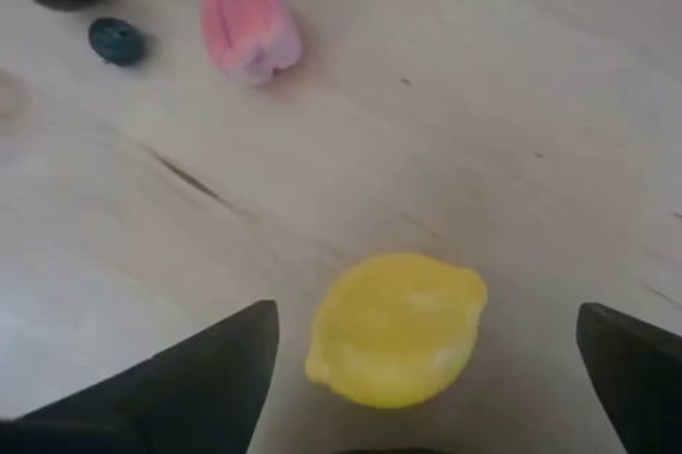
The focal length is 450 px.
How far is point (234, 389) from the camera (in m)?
0.075
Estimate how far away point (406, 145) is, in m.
0.141
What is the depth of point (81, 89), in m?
0.155
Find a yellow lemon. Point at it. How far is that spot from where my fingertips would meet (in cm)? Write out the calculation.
Where the fingertips would meet: pixel (442, 321), depth: about 10.9 cm
Yellow lemon: pixel (395, 323), depth: about 12.0 cm
Ahead = object depth - fingertip depth = 12.0 - 10.9 = 1.1 cm
Right of the fingertips: about -1.2 cm
Down from the fingertips: about 0.3 cm
Distance = sqrt(ahead^2 + right^2 + down^2) = sqrt(1.1^2 + (-1.2)^2 + 0.3^2) = 1.7 cm
